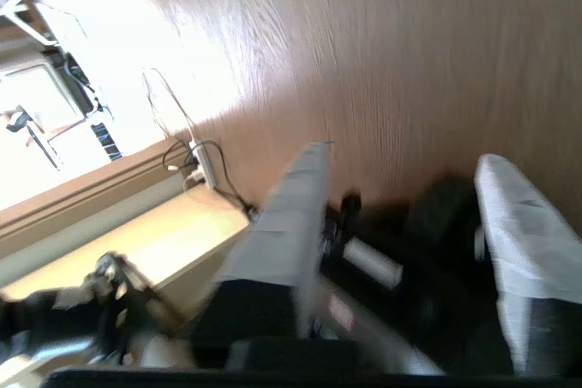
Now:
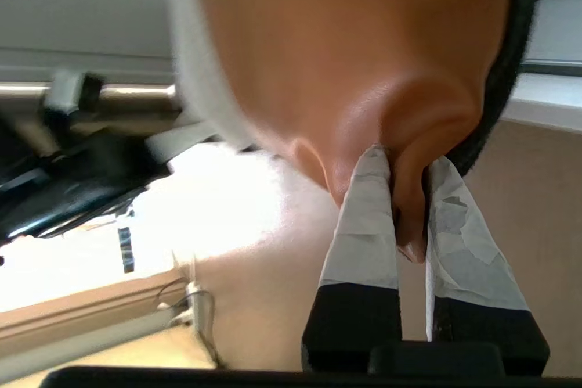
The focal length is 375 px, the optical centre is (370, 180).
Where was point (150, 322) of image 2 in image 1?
[165, 187]
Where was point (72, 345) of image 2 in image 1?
[97, 221]
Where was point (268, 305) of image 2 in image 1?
[281, 117]
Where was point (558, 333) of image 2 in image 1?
out of view
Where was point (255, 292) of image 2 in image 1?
[263, 113]
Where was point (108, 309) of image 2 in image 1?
[119, 183]
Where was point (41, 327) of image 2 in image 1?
[63, 210]
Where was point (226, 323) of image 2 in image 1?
[239, 167]
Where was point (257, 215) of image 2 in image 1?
[243, 19]
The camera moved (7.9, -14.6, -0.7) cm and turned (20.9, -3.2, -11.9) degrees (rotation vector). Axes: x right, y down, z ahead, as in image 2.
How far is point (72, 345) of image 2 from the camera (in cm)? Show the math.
Same point in image 1: (97, 221)
Lens distortion: too large to triangulate
Depth: about 122.9 cm
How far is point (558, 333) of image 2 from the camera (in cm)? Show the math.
Same point in image 1: out of view, so can't triangulate
Depth: about 29.5 cm
